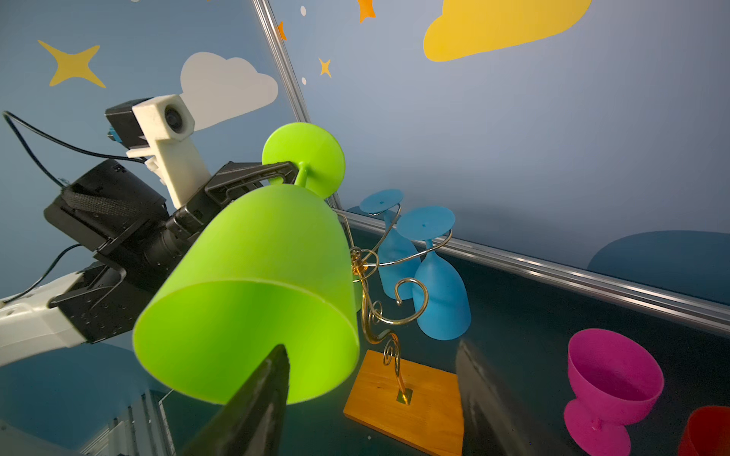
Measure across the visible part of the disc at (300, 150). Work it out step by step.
Physical size ≈ 7.3 cm
Edges: (271, 134), (344, 175)
Size in the image = sqrt((344 - 271)^2 + (175 - 134)^2) = 84 px
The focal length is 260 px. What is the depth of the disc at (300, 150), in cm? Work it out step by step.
Depth = focal length * physical size / size in the image = 260 * 7.3 / 84 = 22.6 cm
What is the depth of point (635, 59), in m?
0.345
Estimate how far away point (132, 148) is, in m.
0.225
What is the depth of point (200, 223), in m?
0.218
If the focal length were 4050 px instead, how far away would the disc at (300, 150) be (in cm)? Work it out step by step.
Depth = focal length * physical size / size in the image = 4050 * 7.3 / 84 = 352.0 cm
